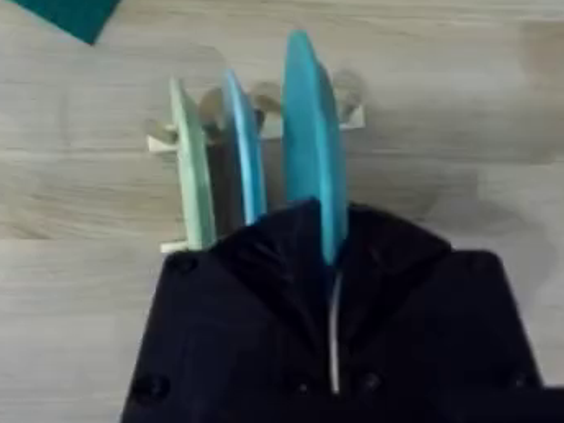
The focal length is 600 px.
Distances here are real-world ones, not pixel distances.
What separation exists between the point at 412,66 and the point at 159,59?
0.507 ft

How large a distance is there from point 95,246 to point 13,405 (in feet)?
0.330

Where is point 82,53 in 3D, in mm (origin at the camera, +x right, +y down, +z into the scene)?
(-118, -95, 362)

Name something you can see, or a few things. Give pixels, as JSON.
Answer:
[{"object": "turquoise plate", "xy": [310, 131]}, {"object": "dish rack", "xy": [176, 145]}]

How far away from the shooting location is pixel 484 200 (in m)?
0.365

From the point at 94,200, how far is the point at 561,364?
0.301 meters

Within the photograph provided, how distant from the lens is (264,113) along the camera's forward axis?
349 mm

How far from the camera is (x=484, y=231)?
365 mm

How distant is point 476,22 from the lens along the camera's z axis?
0.365 metres

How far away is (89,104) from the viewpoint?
36.3 centimetres

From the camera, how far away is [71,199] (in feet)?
1.191

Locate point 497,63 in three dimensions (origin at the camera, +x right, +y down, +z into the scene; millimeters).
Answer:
(136, -94, 365)

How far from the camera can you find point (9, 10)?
362 mm

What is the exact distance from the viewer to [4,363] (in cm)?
36.4

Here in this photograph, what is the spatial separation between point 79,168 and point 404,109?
0.198 meters
